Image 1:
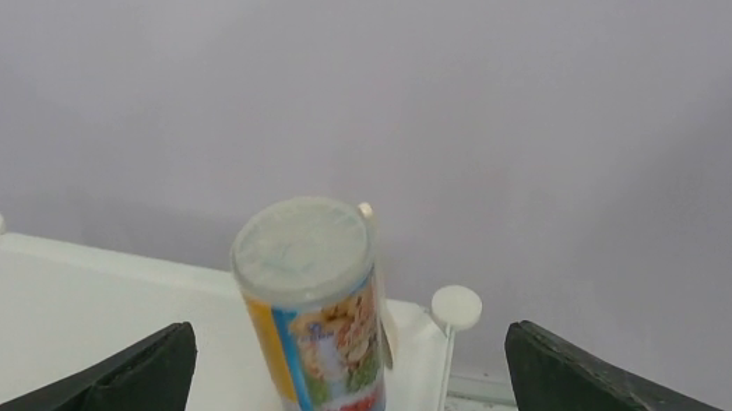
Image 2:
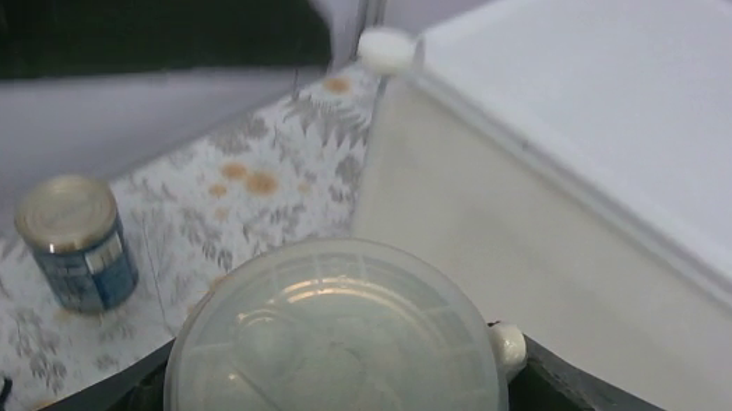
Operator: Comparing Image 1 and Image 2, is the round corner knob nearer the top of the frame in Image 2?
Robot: Yes
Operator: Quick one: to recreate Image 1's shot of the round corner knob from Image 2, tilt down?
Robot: No
